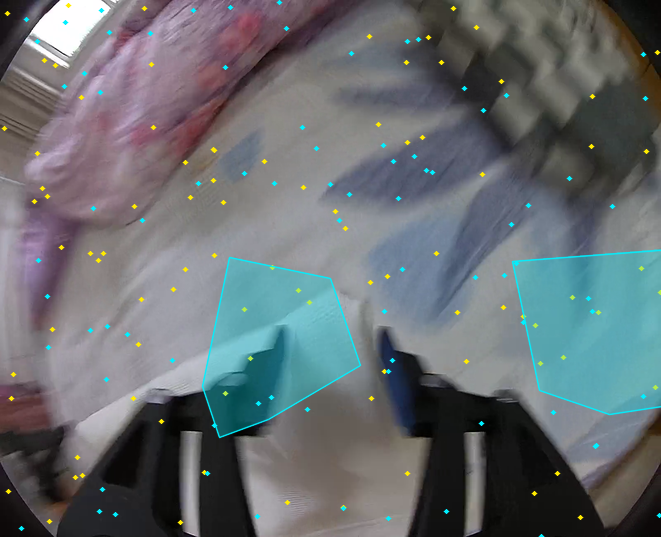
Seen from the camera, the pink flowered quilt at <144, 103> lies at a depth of 22.9 cm.
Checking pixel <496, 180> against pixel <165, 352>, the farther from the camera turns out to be pixel <165, 352>.
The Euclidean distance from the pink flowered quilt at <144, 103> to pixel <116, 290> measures 30.6 cm.
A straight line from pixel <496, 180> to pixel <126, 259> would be 51.6 cm long.
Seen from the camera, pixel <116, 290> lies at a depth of 32.6 cm.
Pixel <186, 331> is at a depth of 25.6 cm.
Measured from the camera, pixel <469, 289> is 18.6 cm away.
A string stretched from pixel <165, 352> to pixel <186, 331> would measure 5.6 cm.
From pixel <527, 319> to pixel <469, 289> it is 6.4 cm.
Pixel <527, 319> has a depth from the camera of 16.7 cm.
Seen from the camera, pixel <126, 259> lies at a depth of 32.4 cm.
